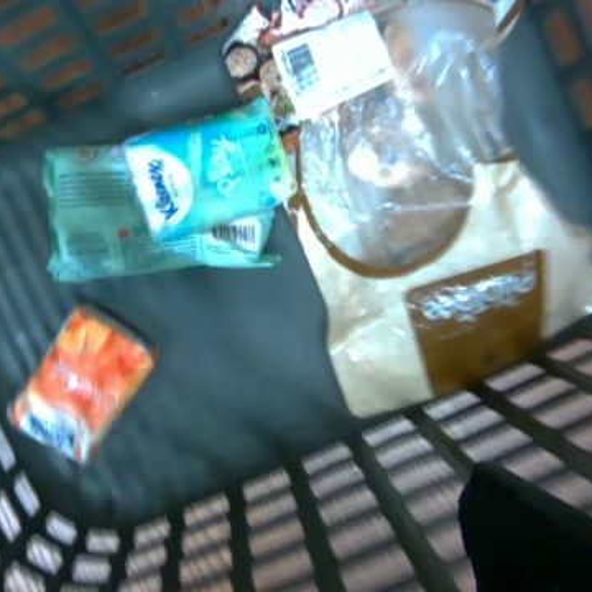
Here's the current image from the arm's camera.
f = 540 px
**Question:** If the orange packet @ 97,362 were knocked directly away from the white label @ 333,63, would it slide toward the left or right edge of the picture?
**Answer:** left

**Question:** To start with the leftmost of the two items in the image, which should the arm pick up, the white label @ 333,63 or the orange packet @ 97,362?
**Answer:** the orange packet

